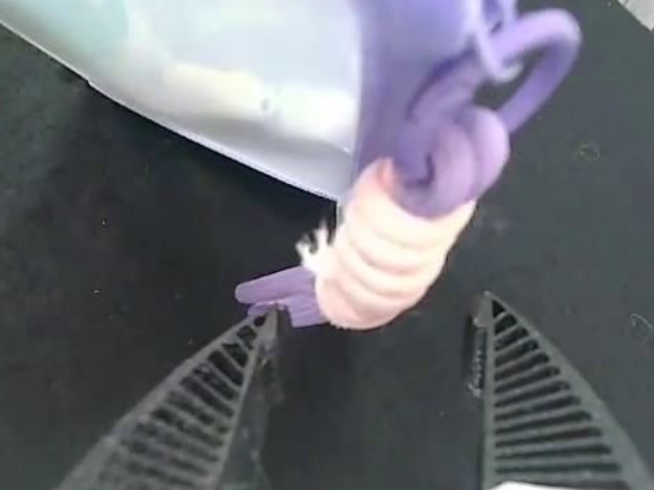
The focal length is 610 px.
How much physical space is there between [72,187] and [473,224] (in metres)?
0.165

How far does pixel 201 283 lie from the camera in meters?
0.231

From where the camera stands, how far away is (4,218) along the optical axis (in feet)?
0.733

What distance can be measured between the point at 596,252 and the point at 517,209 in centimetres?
4.2

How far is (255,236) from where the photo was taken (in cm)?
24.3

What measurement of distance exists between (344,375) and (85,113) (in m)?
0.145

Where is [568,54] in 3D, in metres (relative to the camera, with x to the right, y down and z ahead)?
(0.125, -0.098, 0.315)

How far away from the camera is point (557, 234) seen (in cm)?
27.9

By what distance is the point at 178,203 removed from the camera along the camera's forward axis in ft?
0.792

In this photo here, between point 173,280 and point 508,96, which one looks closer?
point 173,280

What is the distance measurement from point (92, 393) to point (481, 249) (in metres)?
0.163

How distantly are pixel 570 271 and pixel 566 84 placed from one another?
10.4cm

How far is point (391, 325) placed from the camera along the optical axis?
0.242 metres

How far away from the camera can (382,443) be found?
224 mm

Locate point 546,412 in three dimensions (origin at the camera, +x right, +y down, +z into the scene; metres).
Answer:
(0.037, 0.028, 0.104)

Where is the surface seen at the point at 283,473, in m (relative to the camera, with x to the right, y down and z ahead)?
(-0.015, 0.079, 0.213)

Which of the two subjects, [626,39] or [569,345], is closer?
[569,345]

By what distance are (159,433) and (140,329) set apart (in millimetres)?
126

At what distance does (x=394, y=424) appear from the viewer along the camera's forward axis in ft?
0.747

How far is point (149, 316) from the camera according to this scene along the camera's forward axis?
0.730 ft

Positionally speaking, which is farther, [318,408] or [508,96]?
[508,96]
